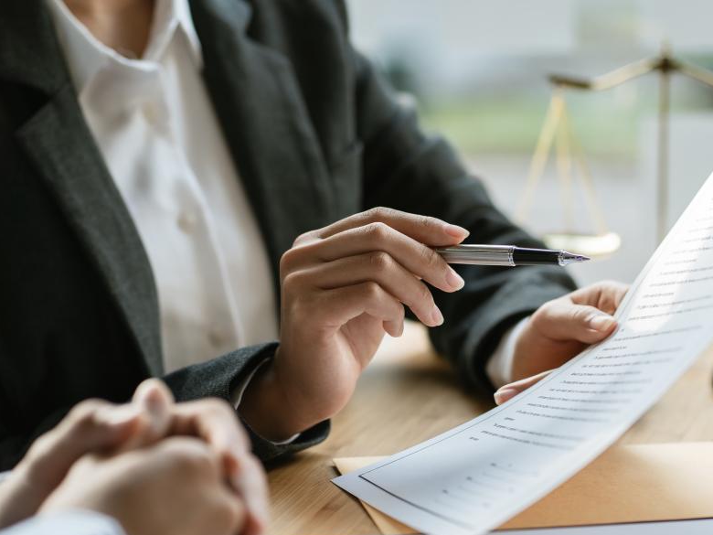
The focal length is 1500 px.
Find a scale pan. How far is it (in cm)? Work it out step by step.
Pixel: (584, 243)
Endpoints: (542, 240), (620, 246)
Size in pixels = sqrt((620 - 542)^2 + (246 - 240)^2) = 78 px
Physical size: about 8.2 cm
Distance from the camera = focal length * physical size / size in pixels = 1500 * 8.2 / 78 = 157.7 cm
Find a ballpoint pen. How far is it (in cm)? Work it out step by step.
Pixel: (506, 256)
Endpoints: (437, 251), (589, 258)
Size in pixels = sqrt((589 - 437)^2 + (258 - 251)^2) = 152 px
Physical size: about 9.7 cm
Distance from the camera = focal length * physical size / size in pixels = 1500 * 9.7 / 152 = 95.7 cm
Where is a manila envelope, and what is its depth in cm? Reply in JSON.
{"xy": [652, 489], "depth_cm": 88.7}
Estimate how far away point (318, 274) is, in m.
0.99
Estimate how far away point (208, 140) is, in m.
1.31
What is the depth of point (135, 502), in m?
0.71
